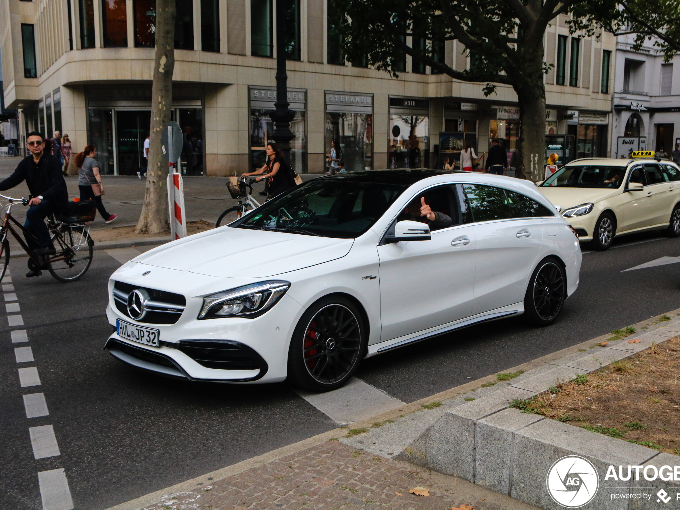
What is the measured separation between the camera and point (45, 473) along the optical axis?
3.82 meters

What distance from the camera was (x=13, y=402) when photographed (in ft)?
16.1

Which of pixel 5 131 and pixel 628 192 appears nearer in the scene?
pixel 628 192

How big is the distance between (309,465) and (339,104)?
29.7 meters

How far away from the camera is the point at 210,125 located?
29.0m

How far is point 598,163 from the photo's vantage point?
13.3 meters

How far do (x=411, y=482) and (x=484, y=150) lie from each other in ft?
125

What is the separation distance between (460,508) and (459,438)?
1.33 feet

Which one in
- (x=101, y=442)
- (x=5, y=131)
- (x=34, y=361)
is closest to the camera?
(x=101, y=442)

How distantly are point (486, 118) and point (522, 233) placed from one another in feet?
114

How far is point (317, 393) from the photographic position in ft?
16.5

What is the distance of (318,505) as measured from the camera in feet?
10.6

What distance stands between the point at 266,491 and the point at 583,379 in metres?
2.09

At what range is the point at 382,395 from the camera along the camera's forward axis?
5045 mm

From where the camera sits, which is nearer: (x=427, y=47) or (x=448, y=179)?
(x=448, y=179)

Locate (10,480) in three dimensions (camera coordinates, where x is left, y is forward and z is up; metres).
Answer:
(1.75, 3.75, -1.20)

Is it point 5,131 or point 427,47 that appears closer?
point 427,47

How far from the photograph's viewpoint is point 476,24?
18729mm

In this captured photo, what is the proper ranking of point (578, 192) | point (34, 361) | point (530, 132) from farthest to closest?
point (530, 132), point (578, 192), point (34, 361)

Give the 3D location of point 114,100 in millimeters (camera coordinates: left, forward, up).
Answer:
(9391, 29188, 6428)

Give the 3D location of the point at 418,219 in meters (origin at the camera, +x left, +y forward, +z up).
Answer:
(-0.65, 5.81, 0.30)

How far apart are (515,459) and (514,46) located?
120 ft

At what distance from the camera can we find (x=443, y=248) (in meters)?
5.77
